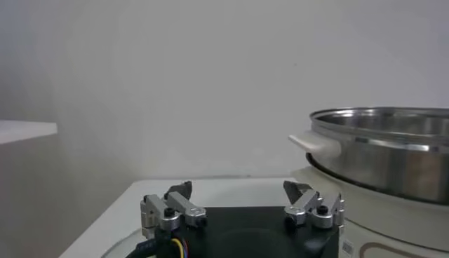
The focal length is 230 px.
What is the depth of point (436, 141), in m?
0.234
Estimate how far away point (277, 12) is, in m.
0.611
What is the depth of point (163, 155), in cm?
69.5
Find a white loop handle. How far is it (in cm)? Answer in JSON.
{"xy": [316, 144], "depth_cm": 32.0}
